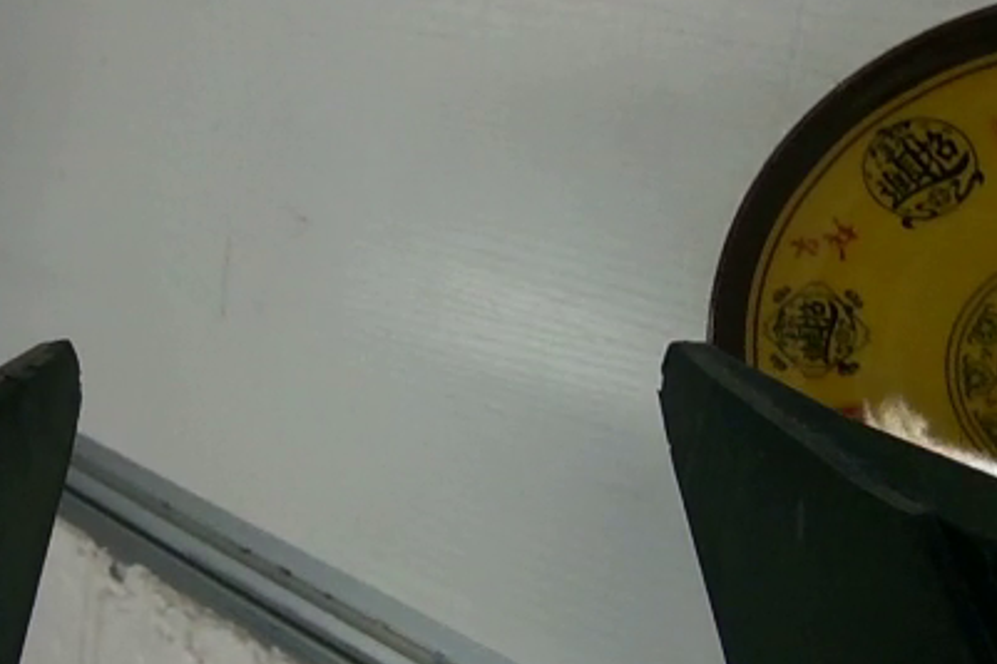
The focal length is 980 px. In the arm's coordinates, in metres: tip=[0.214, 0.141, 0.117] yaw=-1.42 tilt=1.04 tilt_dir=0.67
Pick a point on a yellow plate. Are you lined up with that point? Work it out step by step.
Yellow plate: pixel (943, 244)
Spot straight below the gripper: (704, 306)
Offset right in the image ≈ 0.055 m
Offset up in the image ≈ 0.016 m
Image right, in the arm's axes = (cos(yaw), sin(yaw)) = (cos(-1.42), sin(-1.42)) = (0.150, -0.989)
Image up, in the arm's axes = (-sin(yaw), cos(yaw)) = (0.989, 0.150)
Move = offset right * image right + offset up * image up = 0.055 * (0.150, -0.989) + 0.016 * (0.989, 0.150) = (0.024, -0.052) m
Goal = tip + move = (0.214, 0.141) + (0.024, -0.052) = (0.238, 0.089) m
Length of the move = sqrt(0.024^2 + (-0.052)^2) = 0.057 m
Lined up (within 0.02 m)? 0.057 >= 0.02, so no
